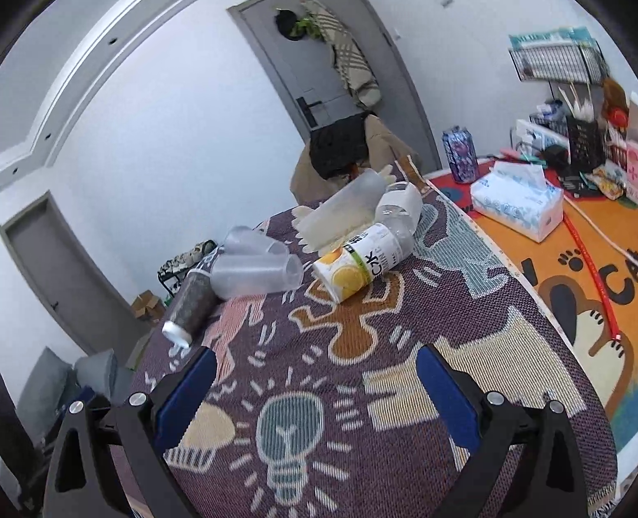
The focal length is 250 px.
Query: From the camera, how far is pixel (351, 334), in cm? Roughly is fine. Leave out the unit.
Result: 29
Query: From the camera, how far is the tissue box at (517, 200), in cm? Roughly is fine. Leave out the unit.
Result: 26
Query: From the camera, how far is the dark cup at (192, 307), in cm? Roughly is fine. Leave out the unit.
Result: 43
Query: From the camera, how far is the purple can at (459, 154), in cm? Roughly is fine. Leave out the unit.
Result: 42
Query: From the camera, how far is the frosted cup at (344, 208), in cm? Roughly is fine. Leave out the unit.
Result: 48
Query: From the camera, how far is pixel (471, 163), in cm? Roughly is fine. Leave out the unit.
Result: 43
